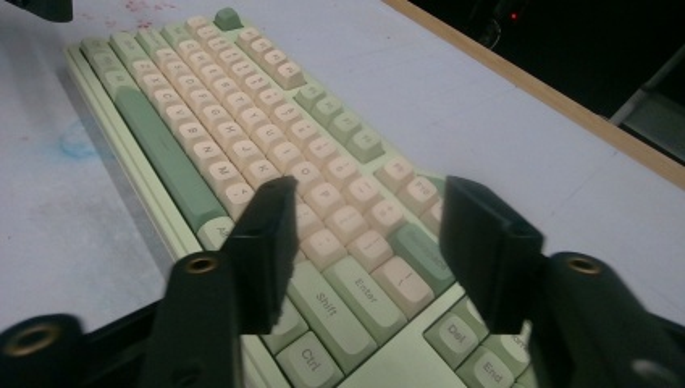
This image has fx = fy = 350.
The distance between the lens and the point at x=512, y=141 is thirty-two centimetres.
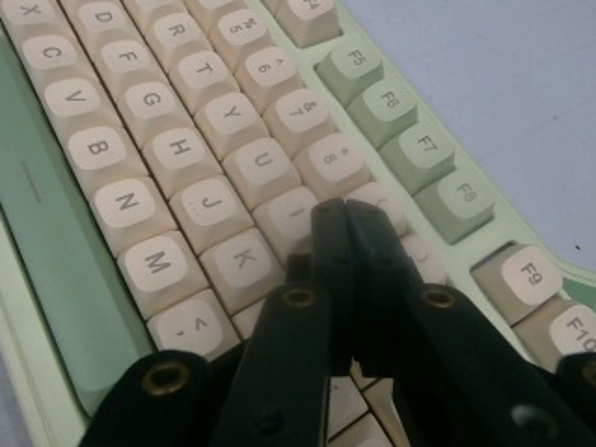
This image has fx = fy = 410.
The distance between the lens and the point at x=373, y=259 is eight centimetres.
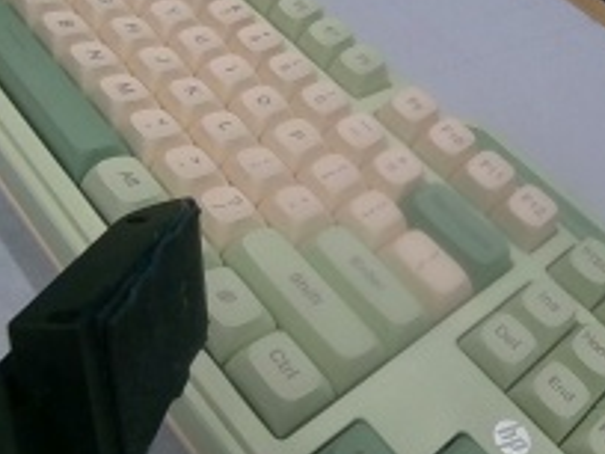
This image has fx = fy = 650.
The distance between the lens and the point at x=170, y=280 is nine centimetres.
